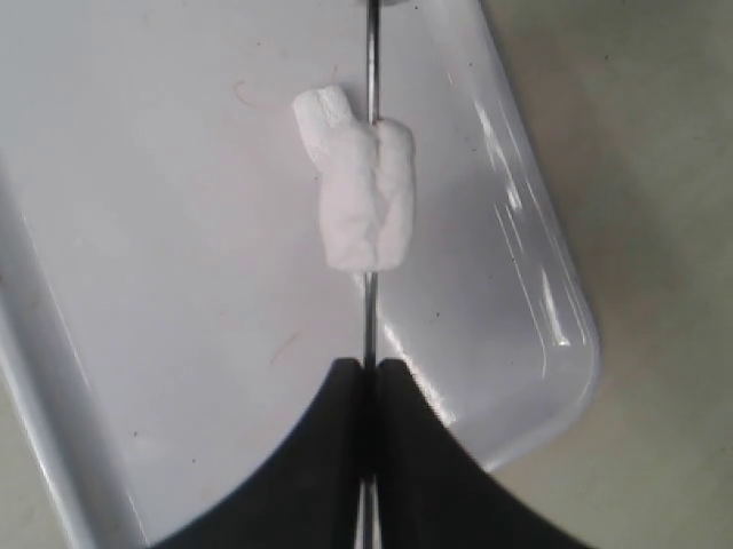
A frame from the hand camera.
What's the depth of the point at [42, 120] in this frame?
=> Approximately 0.179 m
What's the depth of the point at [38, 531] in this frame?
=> Approximately 0.170 m
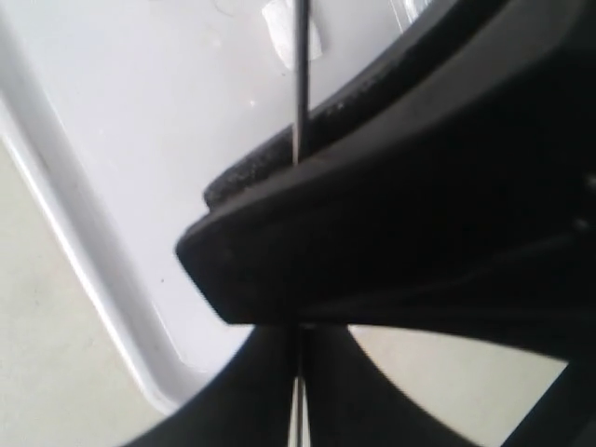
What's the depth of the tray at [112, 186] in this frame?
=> Approximately 0.183 m
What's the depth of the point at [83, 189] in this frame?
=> Approximately 0.179 m
